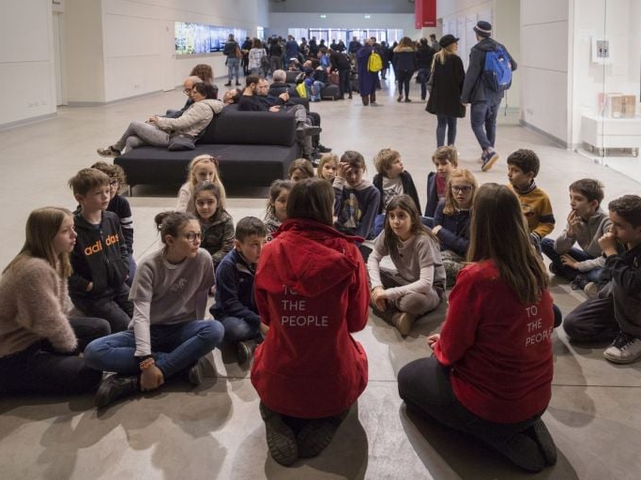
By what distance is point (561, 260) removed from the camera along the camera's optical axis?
511 cm

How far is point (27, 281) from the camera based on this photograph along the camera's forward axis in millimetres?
3245

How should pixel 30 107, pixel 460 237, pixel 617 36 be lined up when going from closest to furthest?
pixel 460 237, pixel 617 36, pixel 30 107

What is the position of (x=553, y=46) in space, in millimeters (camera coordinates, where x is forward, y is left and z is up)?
(12132, -3961, 3298)

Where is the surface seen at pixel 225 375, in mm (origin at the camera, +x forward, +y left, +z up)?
(3723, 491, -703)

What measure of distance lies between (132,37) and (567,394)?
19.7m

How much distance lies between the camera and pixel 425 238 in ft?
14.4

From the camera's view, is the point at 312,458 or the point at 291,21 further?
the point at 291,21

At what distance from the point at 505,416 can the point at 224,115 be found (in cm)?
694

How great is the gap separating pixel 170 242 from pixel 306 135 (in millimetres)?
6330

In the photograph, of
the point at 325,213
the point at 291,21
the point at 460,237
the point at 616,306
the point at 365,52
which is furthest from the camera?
the point at 291,21

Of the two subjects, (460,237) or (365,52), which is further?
(365,52)

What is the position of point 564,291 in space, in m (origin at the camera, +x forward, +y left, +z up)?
(4.96, -1.70, -0.36)

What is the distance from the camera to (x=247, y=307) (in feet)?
13.6

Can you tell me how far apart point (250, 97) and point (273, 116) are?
106 centimetres

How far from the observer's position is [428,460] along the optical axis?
2.93 m

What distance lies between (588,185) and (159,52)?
21.0 metres

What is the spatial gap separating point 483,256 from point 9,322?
2171 mm

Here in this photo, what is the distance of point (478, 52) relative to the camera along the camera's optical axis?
10.0 m

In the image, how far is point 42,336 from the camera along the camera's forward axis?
3.34m

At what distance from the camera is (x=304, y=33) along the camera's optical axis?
4790 centimetres

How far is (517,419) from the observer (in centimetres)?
280

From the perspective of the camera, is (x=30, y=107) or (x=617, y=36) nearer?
(x=617, y=36)
